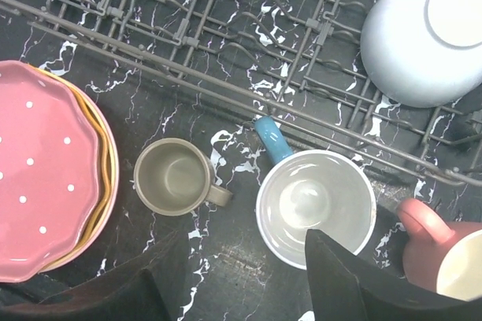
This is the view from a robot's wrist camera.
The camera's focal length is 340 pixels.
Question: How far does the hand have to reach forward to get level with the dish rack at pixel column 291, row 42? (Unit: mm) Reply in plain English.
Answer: Measured along the approach axis, the fingertips are short of the dish rack at pixel column 291, row 42 by 244 millimeters.

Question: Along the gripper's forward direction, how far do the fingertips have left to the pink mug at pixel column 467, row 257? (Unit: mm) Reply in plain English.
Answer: The fingertips would come level with the pink mug at pixel column 467, row 257 after a forward move of 65 millimeters.

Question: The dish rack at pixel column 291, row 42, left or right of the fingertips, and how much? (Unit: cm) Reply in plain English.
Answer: Compared with the fingertips, the dish rack at pixel column 291, row 42 sits off to the side by 5.0 centimeters to the right.

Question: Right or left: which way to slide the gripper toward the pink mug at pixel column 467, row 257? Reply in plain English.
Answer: Relative to my fingers, the pink mug at pixel column 467, row 257 is on my right.

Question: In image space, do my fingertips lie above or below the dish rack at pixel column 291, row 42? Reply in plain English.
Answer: In the image, the fingertips are below the dish rack at pixel column 291, row 42.

